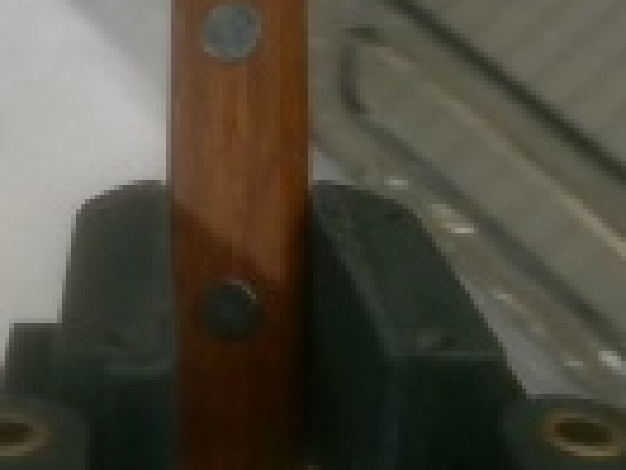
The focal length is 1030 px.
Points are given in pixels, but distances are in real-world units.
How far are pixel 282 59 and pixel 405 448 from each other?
32 mm

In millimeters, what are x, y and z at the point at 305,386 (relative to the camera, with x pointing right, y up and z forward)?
(-1, -12, 86)

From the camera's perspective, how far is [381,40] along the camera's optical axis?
0.19 metres

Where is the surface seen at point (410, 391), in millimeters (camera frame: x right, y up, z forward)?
(6, -10, 71)

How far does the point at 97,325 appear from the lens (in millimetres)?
71

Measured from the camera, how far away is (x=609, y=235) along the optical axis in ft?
0.61

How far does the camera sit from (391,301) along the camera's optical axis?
77mm

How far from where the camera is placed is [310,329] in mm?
86

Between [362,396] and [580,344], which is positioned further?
[580,344]

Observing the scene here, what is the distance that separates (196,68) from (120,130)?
0.18 metres

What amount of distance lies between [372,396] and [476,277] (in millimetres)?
165

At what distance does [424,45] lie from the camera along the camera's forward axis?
18.1 cm

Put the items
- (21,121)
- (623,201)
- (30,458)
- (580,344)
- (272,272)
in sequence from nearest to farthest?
(30,458) < (272,272) < (623,201) < (580,344) < (21,121)

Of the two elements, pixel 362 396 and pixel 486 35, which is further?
pixel 486 35

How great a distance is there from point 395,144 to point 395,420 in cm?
15.3

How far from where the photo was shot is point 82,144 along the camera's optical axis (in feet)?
0.83

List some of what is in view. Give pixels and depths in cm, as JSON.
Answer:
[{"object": "handle", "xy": [234, 339], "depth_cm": 8.2}]

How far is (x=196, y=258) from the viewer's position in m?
0.08
